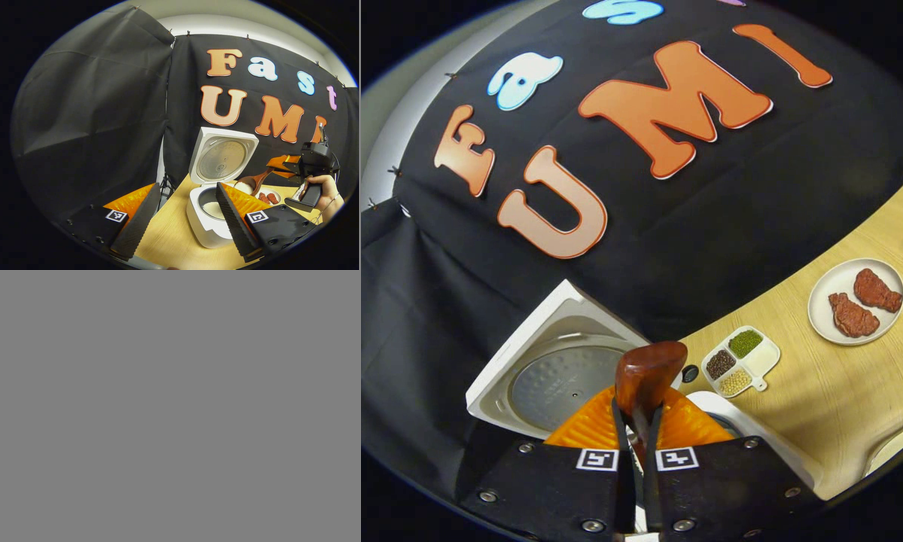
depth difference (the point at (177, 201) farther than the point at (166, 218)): 4.9 inches.
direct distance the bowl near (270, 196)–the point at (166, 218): 24.6 inches.
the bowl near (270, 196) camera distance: 19.0 inches.
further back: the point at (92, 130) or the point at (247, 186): The point at (92, 130).
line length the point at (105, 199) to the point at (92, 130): 16.9 inches.
